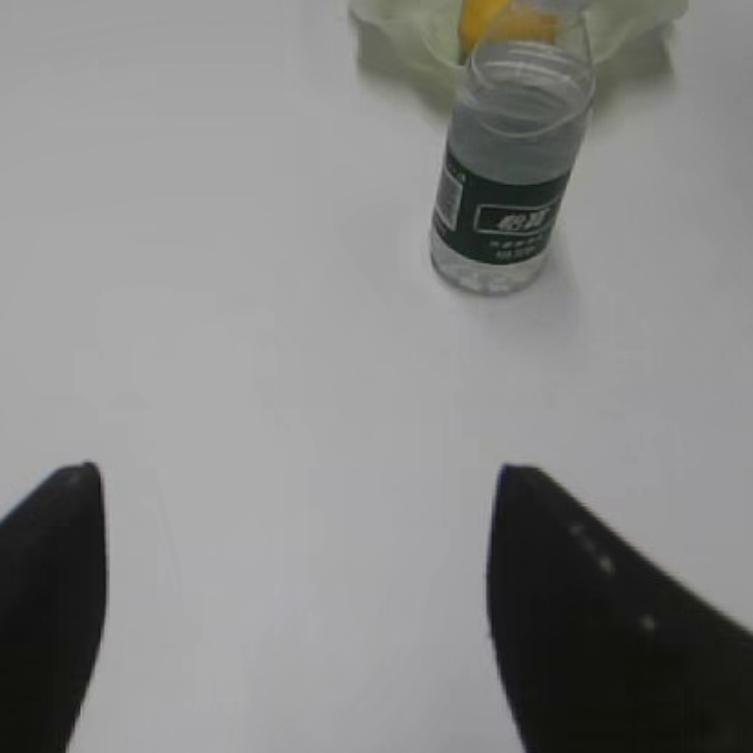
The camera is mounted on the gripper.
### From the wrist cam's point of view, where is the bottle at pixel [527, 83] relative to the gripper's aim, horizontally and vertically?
Right by 97 mm; up by 23 mm

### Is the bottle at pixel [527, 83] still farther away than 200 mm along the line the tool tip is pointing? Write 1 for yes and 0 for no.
1

